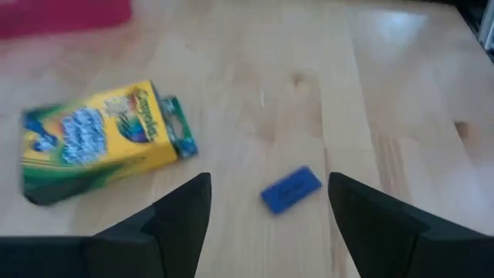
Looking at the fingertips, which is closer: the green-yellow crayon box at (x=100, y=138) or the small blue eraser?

the small blue eraser

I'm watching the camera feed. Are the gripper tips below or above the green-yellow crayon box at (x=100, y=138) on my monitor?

below

